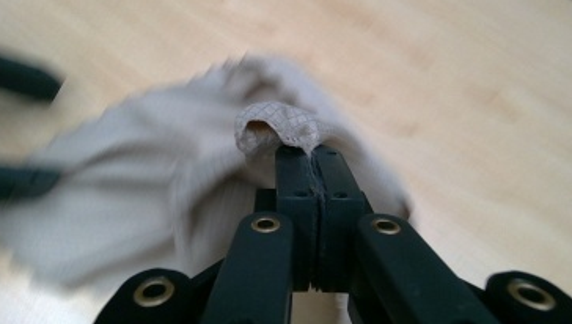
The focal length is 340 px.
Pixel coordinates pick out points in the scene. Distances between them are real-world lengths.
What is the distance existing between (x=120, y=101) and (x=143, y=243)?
8.9 cm

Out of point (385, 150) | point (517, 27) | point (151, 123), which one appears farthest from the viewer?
point (517, 27)

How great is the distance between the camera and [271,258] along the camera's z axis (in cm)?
6.2

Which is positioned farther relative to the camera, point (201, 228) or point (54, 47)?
point (54, 47)

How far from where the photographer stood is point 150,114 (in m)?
0.185

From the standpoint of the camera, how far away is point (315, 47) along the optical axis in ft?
0.784

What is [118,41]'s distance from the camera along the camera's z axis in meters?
0.221

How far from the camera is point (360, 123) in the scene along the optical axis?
0.212 m

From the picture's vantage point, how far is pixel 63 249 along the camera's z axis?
0.157 meters

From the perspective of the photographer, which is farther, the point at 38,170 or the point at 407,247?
the point at 38,170

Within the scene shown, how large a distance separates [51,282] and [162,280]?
0.126 meters

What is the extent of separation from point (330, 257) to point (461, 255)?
0.427 ft

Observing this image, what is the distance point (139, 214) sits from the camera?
6.63 inches

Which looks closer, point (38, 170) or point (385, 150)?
point (38, 170)

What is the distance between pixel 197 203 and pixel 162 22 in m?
0.142

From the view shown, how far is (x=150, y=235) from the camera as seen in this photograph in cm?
16.4

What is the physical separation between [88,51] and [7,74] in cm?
5.5

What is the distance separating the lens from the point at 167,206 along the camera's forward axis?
0.559 ft

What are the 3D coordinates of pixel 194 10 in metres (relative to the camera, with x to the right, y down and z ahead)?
(-0.066, -0.109, 0.243)

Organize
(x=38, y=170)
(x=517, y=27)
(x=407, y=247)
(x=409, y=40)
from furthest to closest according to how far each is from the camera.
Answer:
(x=517, y=27) → (x=409, y=40) → (x=38, y=170) → (x=407, y=247)

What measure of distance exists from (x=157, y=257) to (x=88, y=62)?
135 mm

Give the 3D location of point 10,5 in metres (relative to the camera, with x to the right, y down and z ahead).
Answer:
(-0.187, -0.106, 0.225)

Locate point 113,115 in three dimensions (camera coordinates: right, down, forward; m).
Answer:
(-0.094, -0.025, 0.184)
